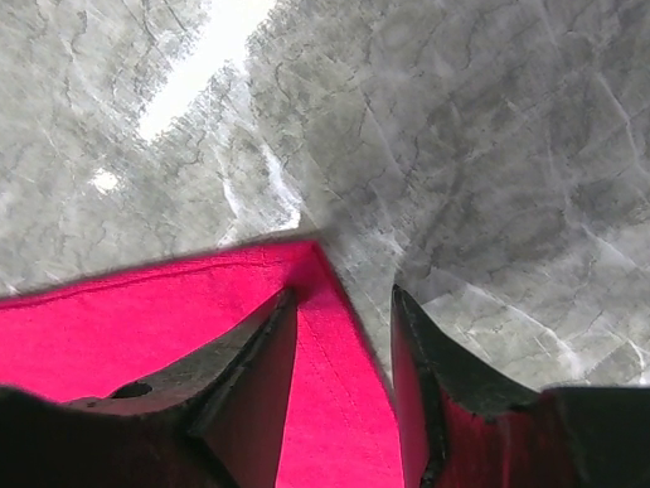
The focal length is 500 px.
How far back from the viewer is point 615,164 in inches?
4.23

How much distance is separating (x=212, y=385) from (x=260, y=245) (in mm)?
70

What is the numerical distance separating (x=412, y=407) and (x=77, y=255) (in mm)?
125

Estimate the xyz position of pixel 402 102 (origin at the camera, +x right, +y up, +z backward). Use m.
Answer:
(0.017, 0.031, -0.109)

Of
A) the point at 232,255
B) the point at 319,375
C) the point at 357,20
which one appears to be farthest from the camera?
the point at 319,375

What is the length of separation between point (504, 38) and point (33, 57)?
0.109 m

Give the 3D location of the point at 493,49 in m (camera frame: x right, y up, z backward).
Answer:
(0.034, 0.040, -0.098)

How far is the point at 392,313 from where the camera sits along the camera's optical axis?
0.459ft

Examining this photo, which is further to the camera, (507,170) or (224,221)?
(224,221)

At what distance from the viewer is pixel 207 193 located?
0.451 ft

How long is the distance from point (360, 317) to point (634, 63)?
0.328 feet

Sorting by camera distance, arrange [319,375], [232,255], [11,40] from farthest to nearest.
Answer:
[319,375] → [232,255] → [11,40]

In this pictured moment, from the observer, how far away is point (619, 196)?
11.2cm

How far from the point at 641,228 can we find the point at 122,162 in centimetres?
13.5

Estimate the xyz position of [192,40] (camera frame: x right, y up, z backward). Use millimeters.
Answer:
(-29, 45, -111)

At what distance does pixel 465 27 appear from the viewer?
9.6 centimetres

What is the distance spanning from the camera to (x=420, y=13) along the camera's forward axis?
0.317ft

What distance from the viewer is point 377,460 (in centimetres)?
21.2

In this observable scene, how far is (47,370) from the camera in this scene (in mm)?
214

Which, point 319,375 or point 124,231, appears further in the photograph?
point 319,375

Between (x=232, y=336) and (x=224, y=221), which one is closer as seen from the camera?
(x=232, y=336)

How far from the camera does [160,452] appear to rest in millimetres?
55

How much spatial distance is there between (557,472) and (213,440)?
0.051 metres
